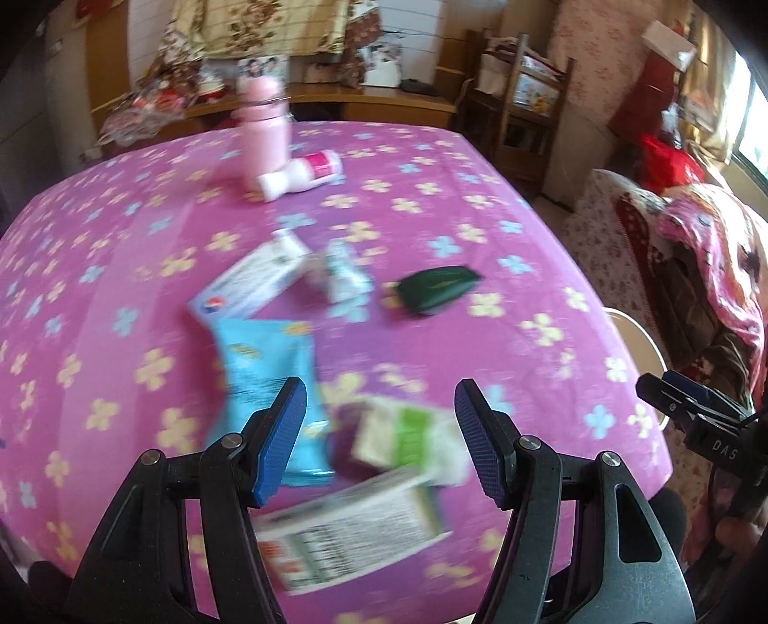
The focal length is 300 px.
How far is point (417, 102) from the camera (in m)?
1.16
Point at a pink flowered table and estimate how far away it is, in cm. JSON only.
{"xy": [480, 202], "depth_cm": 43.7}
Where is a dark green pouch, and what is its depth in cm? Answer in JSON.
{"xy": [439, 288], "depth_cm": 26.4}
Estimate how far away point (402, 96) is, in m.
1.17
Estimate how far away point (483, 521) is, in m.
0.17
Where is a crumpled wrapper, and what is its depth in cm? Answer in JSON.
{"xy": [343, 279], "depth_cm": 25.0}
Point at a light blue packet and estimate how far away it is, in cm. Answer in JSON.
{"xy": [267, 379], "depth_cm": 19.7}
